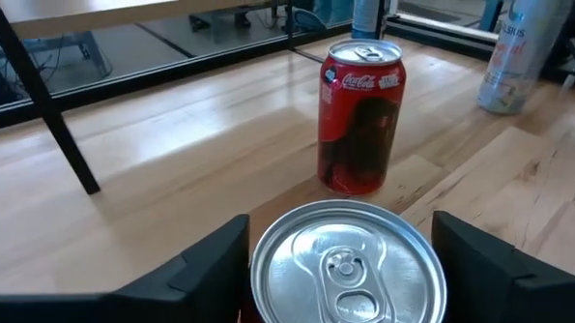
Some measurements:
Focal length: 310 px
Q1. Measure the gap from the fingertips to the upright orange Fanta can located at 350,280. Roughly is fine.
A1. 3 cm.

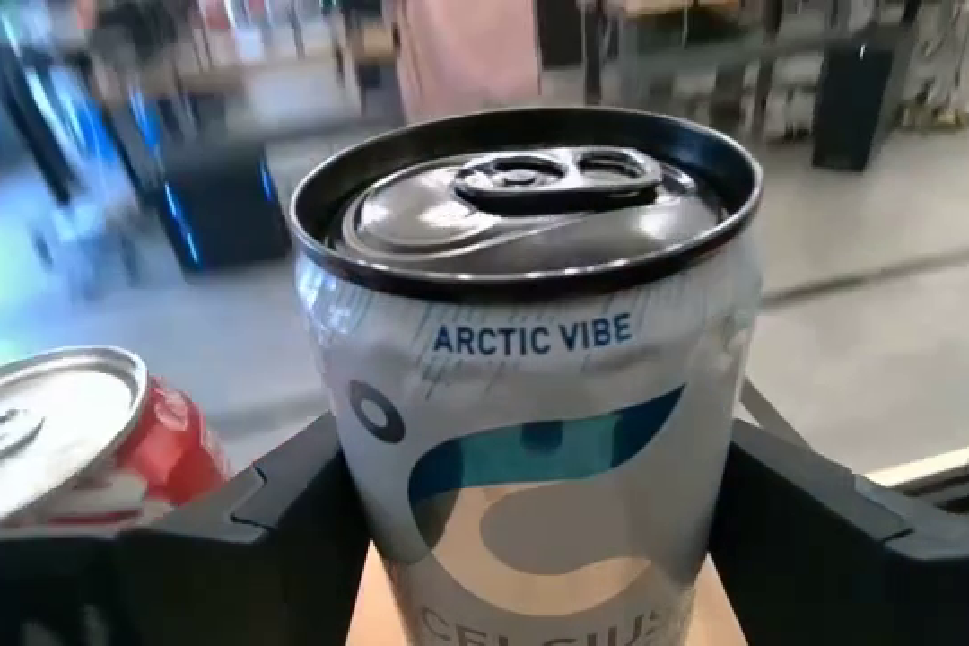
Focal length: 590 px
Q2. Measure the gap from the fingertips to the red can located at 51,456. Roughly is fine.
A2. 9 cm.

